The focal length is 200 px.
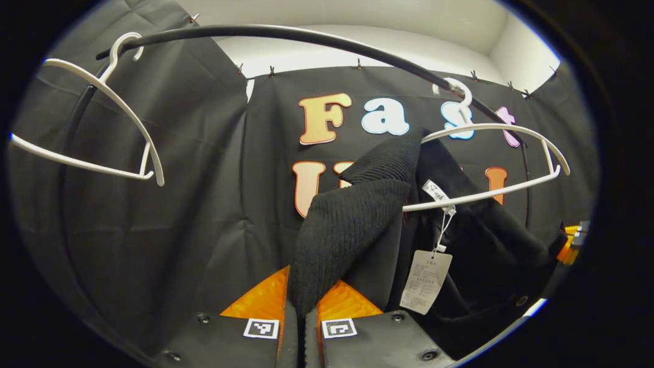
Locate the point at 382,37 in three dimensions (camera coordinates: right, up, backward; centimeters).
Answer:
(70.5, 182.3, -154.5)

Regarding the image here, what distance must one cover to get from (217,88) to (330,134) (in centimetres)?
71.3

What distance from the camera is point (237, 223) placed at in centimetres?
90.0

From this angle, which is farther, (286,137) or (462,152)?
(286,137)

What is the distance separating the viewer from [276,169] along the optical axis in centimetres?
101.9

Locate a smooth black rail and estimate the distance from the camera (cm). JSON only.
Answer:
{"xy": [290, 35], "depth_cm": 15.3}

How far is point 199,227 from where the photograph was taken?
0.705 metres

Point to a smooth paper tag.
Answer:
[424, 272]

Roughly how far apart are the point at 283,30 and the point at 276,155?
3.008 ft

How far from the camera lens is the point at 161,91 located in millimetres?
467

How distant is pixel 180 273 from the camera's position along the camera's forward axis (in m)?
0.538

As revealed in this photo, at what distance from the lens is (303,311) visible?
0.078m

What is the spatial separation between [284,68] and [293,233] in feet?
4.348

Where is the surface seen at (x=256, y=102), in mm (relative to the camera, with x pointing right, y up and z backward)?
(-460, 623, -1159)

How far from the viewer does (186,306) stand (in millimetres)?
498

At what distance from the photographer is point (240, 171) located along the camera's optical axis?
100.4cm

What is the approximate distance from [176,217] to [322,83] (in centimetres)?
113.1

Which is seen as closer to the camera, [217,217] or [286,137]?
[217,217]
